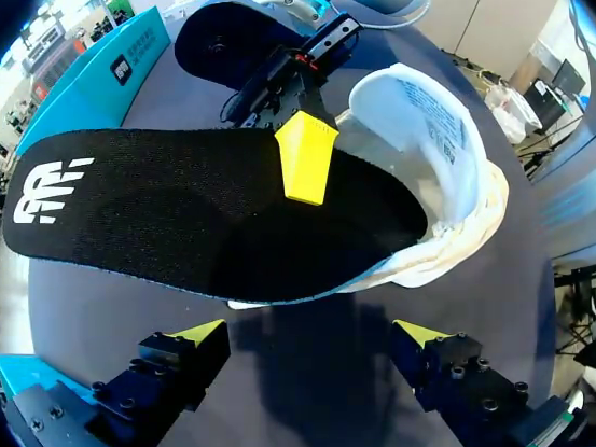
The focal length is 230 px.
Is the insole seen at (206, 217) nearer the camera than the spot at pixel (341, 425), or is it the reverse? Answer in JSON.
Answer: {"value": "insole seen at (206, 217)"}
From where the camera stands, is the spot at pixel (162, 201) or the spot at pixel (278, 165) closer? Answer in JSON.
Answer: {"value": "spot at pixel (162, 201)"}
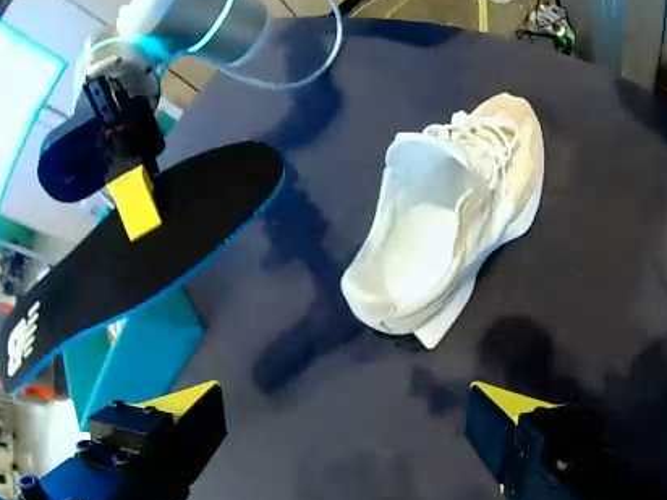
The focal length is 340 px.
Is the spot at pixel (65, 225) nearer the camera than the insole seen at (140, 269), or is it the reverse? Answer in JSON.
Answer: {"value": "insole seen at (140, 269)"}
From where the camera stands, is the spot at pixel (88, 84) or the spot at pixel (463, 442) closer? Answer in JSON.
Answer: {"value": "spot at pixel (88, 84)"}
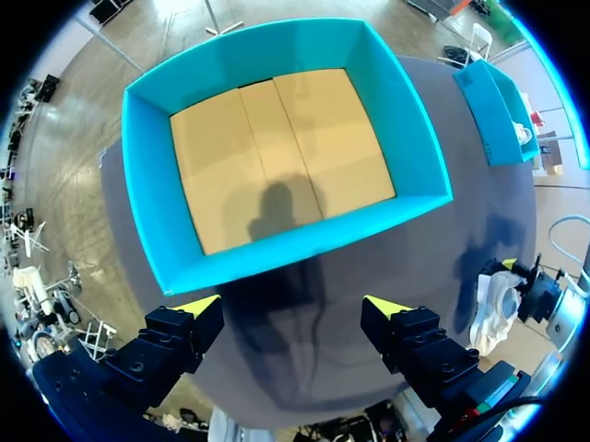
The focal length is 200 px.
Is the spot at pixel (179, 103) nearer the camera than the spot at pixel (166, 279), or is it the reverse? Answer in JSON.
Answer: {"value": "spot at pixel (166, 279)"}
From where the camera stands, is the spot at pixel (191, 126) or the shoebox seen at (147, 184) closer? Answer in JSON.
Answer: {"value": "shoebox seen at (147, 184)"}
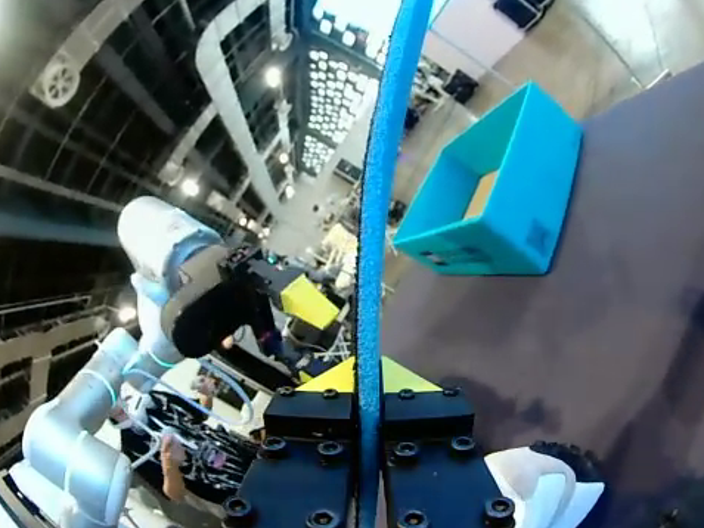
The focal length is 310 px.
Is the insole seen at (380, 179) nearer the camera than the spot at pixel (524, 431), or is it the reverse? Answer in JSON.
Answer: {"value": "insole seen at (380, 179)"}
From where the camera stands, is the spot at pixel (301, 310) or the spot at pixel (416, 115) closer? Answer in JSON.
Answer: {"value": "spot at pixel (301, 310)"}
